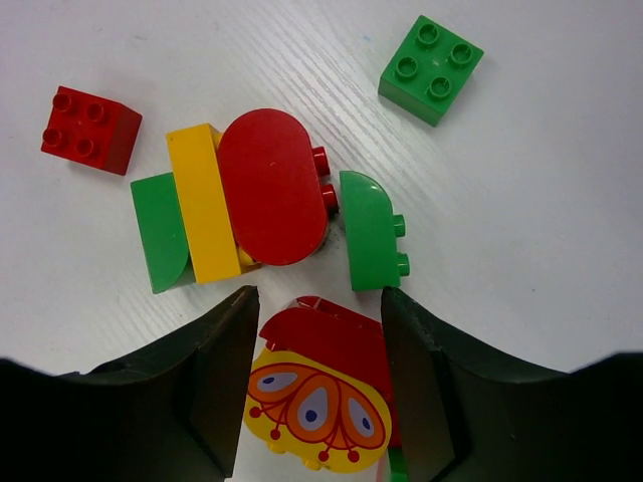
To approach the square four-studded green brick at (434, 62) from the side facing the yellow brick at (193, 153), do I come in from the right or left, in the camera view?
Answer:
left
A tray lid slides in from the camera's right side. Which is hidden first: the square four-studded green brick at (434, 62) or the yellow brick at (193, 153)?
Answer:
the square four-studded green brick
Zoomed in at the bottom of this image and scrolling up, which of the yellow brick at (193, 153) or the square four-studded green brick at (434, 62) comes into view first?
Answer:
the yellow brick
